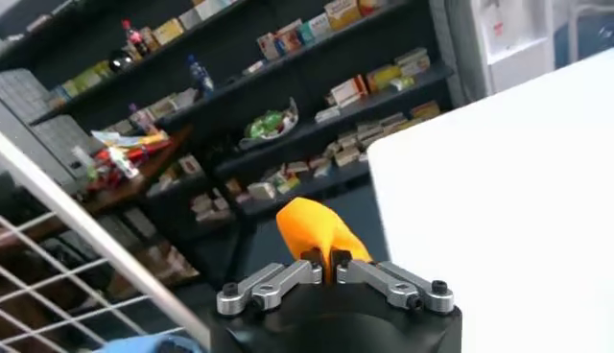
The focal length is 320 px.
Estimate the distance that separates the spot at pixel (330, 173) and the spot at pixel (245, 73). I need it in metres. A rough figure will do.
0.74 m

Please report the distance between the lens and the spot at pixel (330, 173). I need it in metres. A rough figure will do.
1.92 m

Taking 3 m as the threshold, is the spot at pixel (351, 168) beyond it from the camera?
no

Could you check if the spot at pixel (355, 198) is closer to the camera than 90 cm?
no

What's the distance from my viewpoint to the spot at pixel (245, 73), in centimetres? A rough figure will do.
164 cm

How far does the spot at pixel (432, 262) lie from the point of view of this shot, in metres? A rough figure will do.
0.34 m

